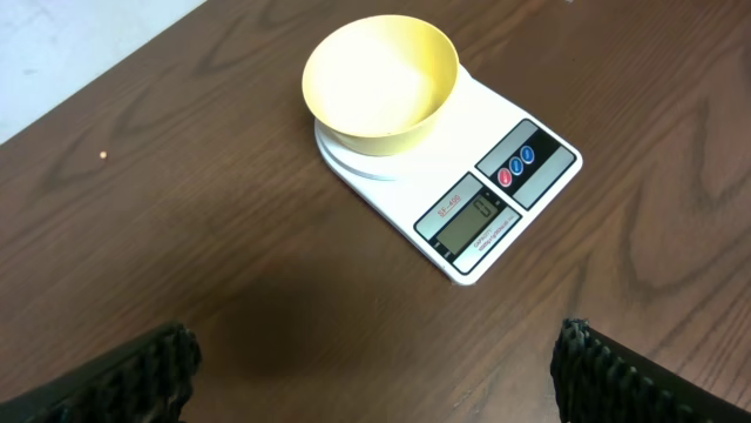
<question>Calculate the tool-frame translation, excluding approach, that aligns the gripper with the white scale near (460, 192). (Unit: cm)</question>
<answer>6.5 cm right, then 4.7 cm down</answer>
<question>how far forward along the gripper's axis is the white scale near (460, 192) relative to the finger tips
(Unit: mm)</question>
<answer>Approx. 208 mm</answer>
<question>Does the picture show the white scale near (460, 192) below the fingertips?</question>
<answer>No</answer>
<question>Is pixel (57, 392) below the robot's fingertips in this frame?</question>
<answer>Yes</answer>
